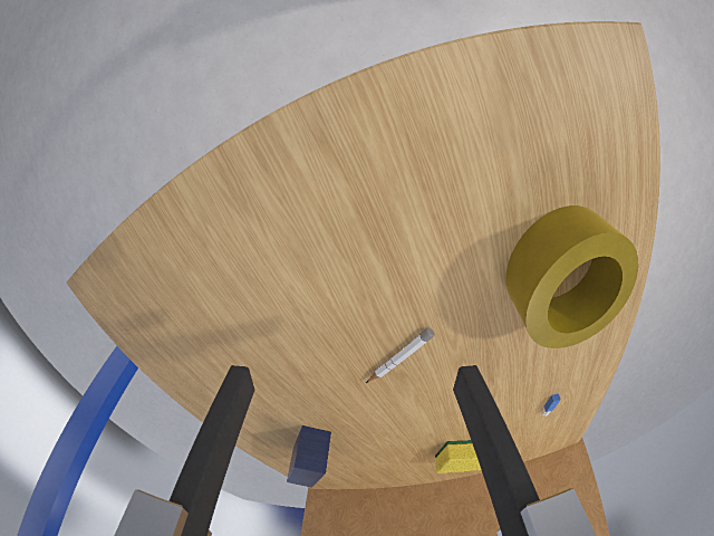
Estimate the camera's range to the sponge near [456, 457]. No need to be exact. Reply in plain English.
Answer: Estimated at 0.38 meters.
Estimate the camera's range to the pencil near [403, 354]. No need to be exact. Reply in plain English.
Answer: Estimated at 0.27 meters.
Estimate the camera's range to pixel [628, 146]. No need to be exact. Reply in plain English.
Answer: Estimated at 0.15 meters.
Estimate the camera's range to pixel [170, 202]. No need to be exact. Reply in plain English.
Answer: Estimated at 0.21 meters.
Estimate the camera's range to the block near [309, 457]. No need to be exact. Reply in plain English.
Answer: Estimated at 0.36 meters.
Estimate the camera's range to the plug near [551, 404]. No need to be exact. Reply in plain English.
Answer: Estimated at 0.33 meters.
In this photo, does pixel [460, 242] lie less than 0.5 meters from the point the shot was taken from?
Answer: Yes
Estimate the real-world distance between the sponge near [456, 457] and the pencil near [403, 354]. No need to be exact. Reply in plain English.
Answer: 0.28 meters or so.
